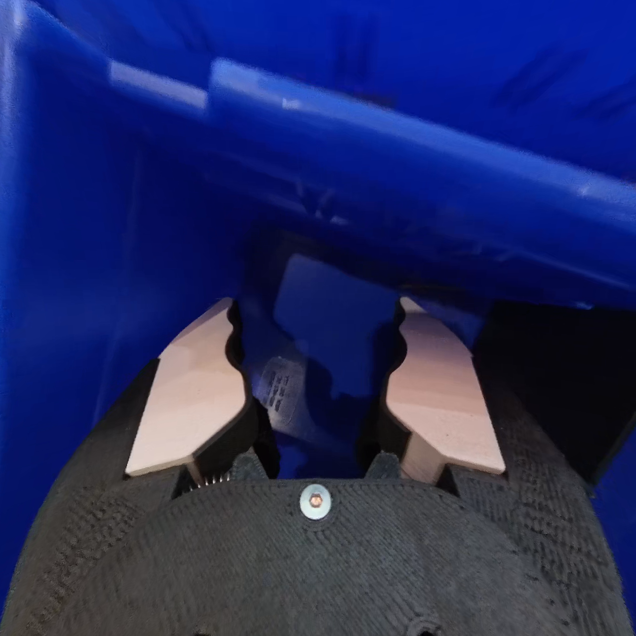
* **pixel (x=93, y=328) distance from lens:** 72 mm
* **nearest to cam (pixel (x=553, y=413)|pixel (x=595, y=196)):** pixel (x=595, y=196)
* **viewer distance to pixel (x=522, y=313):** 114 mm
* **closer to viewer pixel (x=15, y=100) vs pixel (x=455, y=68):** pixel (x=15, y=100)
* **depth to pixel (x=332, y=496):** 50 mm
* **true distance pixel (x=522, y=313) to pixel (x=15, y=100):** 158 mm
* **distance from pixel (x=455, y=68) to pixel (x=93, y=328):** 116 mm
